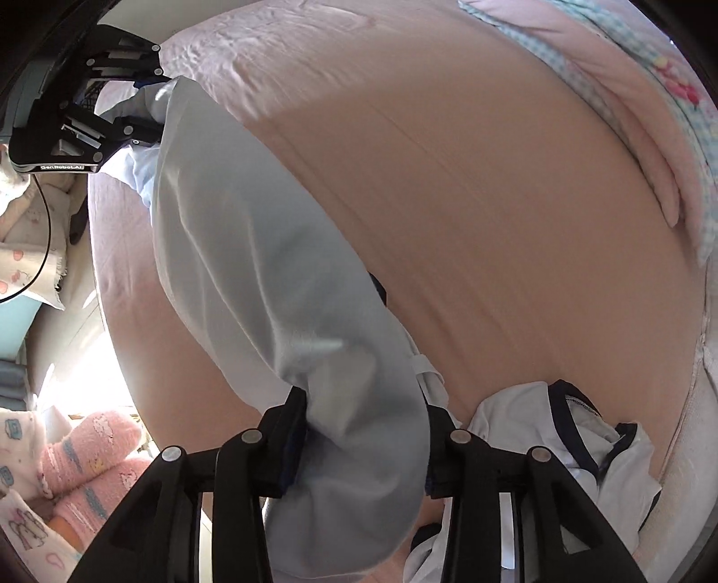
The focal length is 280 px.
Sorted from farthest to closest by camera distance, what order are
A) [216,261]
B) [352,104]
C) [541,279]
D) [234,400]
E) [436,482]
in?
[352,104] > [541,279] > [234,400] > [216,261] > [436,482]

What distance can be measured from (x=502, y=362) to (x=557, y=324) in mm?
62

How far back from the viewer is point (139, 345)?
16.1cm

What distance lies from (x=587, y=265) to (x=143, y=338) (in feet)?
1.25

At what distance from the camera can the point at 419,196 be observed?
193 millimetres

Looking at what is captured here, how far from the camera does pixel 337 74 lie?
0.23 meters

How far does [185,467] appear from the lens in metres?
0.06

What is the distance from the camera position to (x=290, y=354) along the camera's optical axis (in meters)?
0.10

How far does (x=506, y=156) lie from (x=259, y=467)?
297mm

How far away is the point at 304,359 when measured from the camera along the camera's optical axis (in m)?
0.10

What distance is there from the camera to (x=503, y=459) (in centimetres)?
6.8

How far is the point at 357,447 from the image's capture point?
0.08 metres

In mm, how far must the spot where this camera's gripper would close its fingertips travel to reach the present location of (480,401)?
87

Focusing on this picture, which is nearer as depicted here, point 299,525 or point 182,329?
point 299,525

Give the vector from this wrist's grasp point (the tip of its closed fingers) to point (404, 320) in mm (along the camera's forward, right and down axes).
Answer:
(42, 27, -31)

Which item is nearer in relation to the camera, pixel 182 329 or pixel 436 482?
pixel 436 482

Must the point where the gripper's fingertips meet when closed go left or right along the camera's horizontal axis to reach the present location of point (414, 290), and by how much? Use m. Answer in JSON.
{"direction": "right", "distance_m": 0.035}

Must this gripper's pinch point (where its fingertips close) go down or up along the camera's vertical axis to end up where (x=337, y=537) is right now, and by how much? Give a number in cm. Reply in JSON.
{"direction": "down", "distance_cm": 3.5}

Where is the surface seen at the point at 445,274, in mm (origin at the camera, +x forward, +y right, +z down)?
(179, 58, -25)

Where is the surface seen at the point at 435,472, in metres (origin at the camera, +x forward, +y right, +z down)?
(0.067, 0.022, 0.046)

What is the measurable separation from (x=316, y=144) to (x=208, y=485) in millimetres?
241

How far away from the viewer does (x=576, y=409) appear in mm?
143

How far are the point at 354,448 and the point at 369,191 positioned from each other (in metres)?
0.17

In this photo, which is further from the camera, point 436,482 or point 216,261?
point 216,261

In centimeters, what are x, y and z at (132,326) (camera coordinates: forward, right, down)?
(16.3, -18.0, 1.2)

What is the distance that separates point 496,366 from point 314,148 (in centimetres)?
22.0

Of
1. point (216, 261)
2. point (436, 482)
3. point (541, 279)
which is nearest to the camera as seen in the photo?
point (436, 482)
